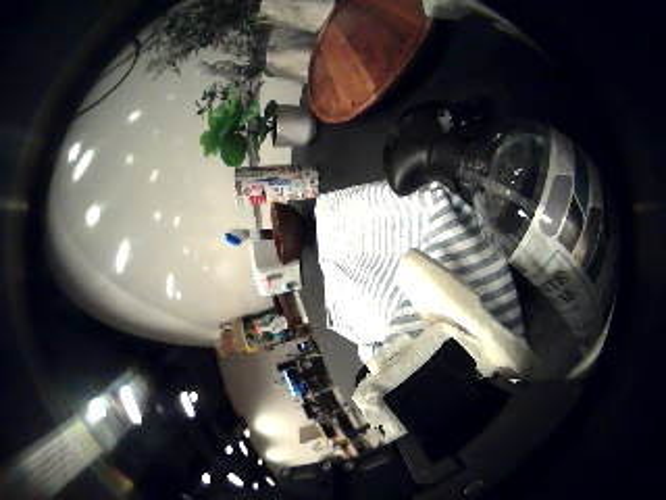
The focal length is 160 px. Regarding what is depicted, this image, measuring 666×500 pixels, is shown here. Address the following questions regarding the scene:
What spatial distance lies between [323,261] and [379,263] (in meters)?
0.18

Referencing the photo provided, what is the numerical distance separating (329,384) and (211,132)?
5.46 metres

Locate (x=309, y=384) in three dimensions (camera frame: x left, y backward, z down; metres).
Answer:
(0.643, -3.624, 3.997)

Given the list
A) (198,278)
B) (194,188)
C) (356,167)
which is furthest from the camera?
(198,278)

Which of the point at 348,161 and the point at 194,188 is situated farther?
the point at 194,188

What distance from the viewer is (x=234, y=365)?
406.9 centimetres

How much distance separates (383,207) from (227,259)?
1086 millimetres

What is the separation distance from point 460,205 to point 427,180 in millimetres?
45

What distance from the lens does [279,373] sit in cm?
419.7

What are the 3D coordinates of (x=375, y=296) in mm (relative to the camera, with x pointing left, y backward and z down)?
(-56, -189, 63)

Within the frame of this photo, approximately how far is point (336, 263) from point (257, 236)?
0.37 metres

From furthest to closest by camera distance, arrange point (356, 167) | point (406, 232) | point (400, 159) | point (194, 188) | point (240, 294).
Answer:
1. point (240, 294)
2. point (194, 188)
3. point (356, 167)
4. point (406, 232)
5. point (400, 159)

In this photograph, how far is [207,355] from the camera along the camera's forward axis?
12.571 feet

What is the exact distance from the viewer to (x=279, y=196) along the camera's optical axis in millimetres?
317

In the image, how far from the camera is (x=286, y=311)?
140.5 centimetres

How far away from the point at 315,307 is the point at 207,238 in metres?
0.70

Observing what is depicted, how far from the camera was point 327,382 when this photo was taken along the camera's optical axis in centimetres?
369.2

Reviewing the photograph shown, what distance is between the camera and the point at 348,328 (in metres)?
0.31

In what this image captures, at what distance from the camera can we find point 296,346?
478.5 centimetres

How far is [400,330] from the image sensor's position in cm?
9.7

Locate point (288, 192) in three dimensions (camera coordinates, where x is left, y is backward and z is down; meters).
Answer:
(0.091, -0.317, -0.115)

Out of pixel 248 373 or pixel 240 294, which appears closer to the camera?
pixel 240 294
